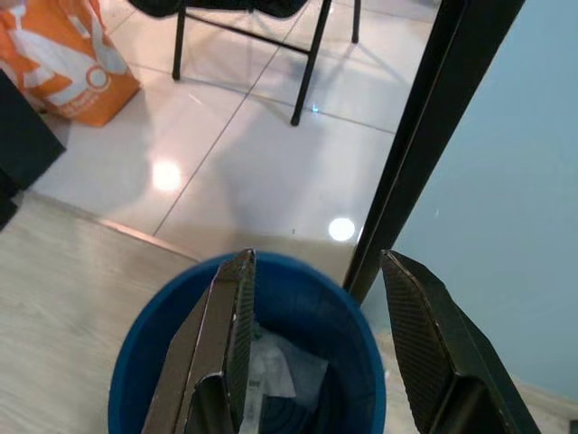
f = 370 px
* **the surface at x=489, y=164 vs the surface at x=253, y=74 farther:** The surface at x=253, y=74.
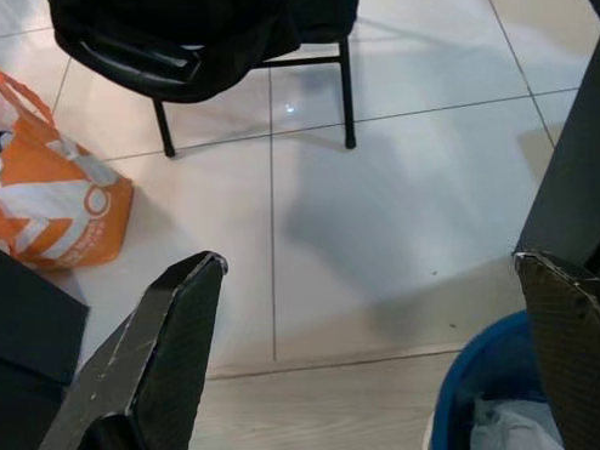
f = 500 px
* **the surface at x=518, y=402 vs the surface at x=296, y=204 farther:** The surface at x=296, y=204.
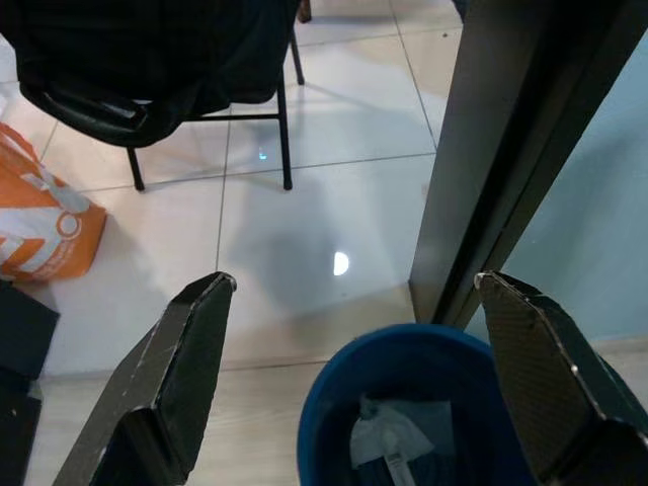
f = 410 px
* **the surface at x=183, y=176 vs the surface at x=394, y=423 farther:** The surface at x=183, y=176.
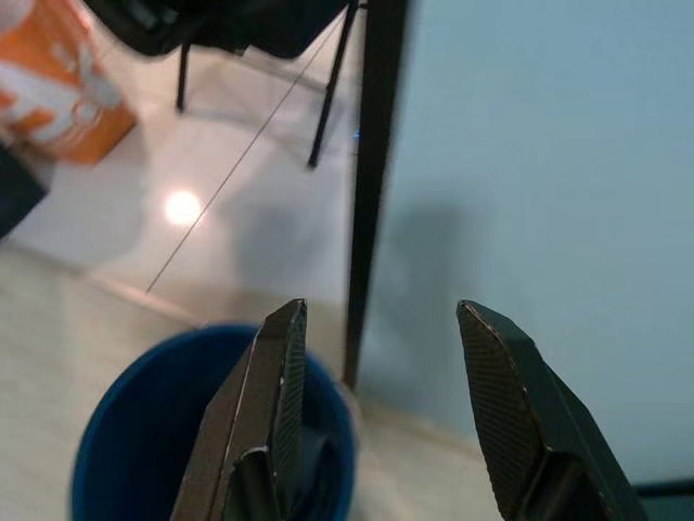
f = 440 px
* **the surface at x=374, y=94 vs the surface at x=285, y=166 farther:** The surface at x=285, y=166.
